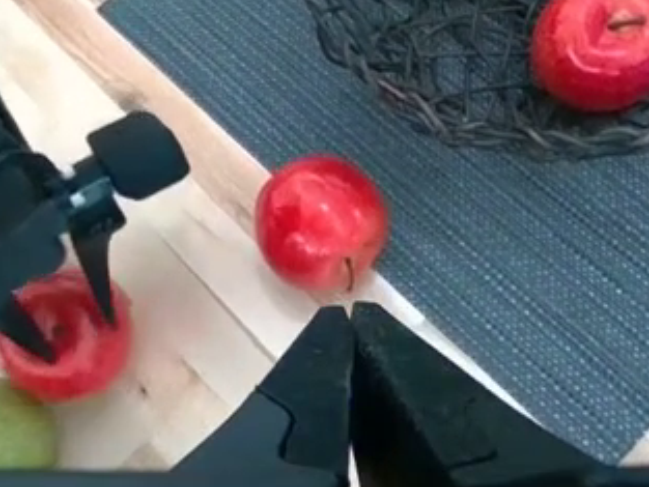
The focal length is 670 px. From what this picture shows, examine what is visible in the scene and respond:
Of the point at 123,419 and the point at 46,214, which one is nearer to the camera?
the point at 46,214

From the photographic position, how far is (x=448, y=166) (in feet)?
1.530

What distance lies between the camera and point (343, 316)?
101 mm

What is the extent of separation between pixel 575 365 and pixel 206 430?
234 mm

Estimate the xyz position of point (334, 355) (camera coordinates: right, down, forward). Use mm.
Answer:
(1, 14, 85)

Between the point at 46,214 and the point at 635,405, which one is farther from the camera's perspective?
the point at 635,405

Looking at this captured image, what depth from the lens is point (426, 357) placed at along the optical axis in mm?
85

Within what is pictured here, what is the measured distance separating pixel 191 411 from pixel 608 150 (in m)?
0.298

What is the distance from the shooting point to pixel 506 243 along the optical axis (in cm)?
44.9

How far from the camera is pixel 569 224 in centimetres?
44.8

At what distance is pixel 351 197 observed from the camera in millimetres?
394

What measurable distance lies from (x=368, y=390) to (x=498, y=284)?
37.1 cm

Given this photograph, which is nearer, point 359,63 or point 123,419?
point 359,63

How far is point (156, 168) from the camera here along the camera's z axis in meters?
0.337

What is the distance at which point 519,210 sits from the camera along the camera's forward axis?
1.490 feet

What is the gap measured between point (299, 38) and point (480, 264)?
0.702ft

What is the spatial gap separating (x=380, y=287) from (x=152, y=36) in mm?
265

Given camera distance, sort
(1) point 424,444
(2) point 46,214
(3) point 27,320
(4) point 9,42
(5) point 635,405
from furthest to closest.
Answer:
(4) point 9,42, (5) point 635,405, (3) point 27,320, (2) point 46,214, (1) point 424,444

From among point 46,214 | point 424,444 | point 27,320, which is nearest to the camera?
point 424,444

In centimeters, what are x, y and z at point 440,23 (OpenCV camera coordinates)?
(8.3, -15.9, 48.8)

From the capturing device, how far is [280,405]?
0.071 metres

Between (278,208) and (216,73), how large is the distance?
0.160 m

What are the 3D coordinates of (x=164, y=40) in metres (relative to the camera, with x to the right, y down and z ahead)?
(-0.125, -0.159, 0.514)
